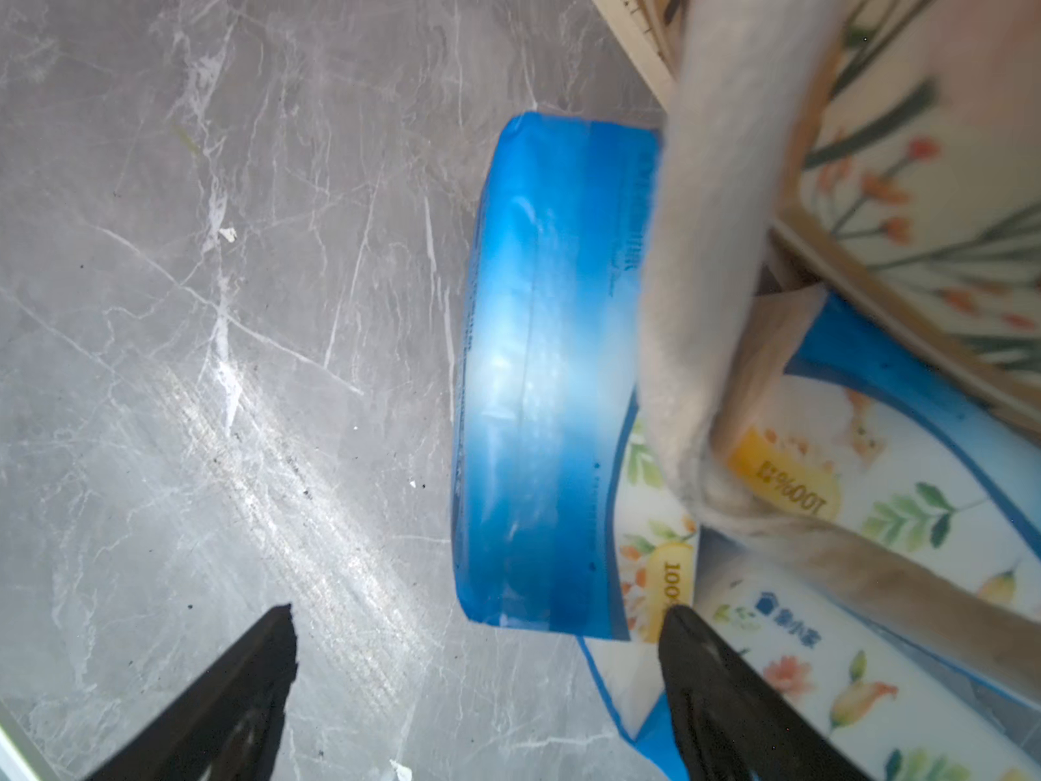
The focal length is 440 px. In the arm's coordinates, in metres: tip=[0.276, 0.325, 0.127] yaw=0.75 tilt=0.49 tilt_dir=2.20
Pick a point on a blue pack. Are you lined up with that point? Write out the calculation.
Blue pack: pixel (543, 379)
Spot straight below the gripper: (477, 590)
Error right in the picture ~ 0.017 m
Error up in the picture ~ 0.052 m
Picture right, in the arm's axes = (cos(yaw), sin(yaw)) = (cos(0.75), sin(0.75)) = (0.732, 0.682)
Picture up, in the arm's axes = (-sin(yaw), cos(yaw)) = (-0.682, 0.732)
Move = error right * picture right + error up * picture up = 0.017 * (0.732, 0.682) + 0.052 * (-0.682, 0.732) = (-0.023, 0.050) m
Goal = tip + move = (0.276, 0.325) + (-0.023, 0.050) = (0.253, 0.375) m
Distance to move = sqrt((-0.023)**2 + 0.050**2) = 0.055 m
Lined up (within 0.02 m)? 0.055 >= 0.02, so no
